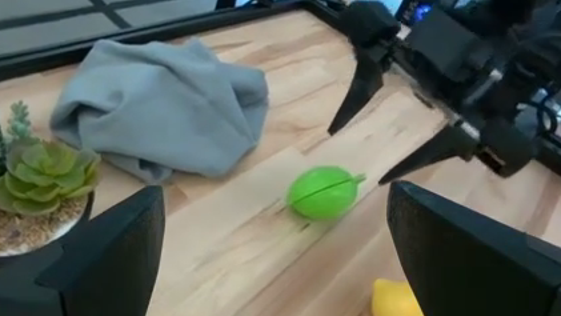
If the photo were flipped horizontally, which side would the grey cloth seen at [164, 107] be on, right or left? Return JSON. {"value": "right"}
Which would take more copies to span the length of a table: the green fruit seen at [324, 190] or the grey cloth seen at [164, 107]? Return JSON. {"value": "the green fruit"}
Suppose the planner mirrors the frame horizontally. Which side, right or left, holds the grey cloth seen at [164, 107]? Return JSON. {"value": "right"}
If you crop this photo from the bottom edge upward, is the green fruit seen at [324, 190] the last of the two to be cut away, compared with the yellow fruit seen at [397, 315]? Return JSON. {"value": "yes"}
